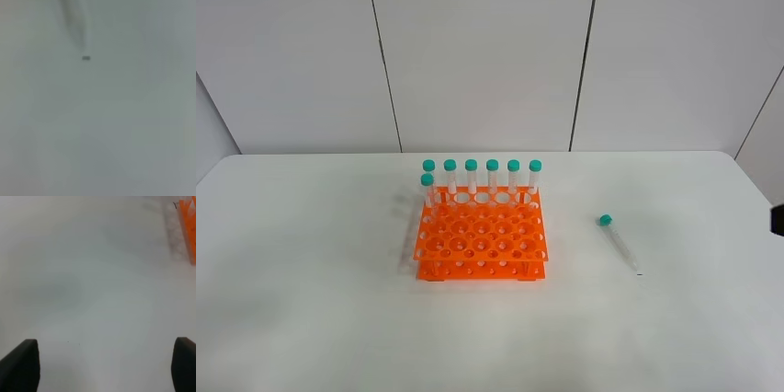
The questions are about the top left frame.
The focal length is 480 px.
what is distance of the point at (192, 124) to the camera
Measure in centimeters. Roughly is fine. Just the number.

41

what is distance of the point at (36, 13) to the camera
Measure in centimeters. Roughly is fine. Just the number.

45

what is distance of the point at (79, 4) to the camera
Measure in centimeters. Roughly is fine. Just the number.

45

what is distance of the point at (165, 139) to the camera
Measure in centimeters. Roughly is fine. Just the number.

41

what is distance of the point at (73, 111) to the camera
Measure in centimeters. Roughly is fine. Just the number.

42

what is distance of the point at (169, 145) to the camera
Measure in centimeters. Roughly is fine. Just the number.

40

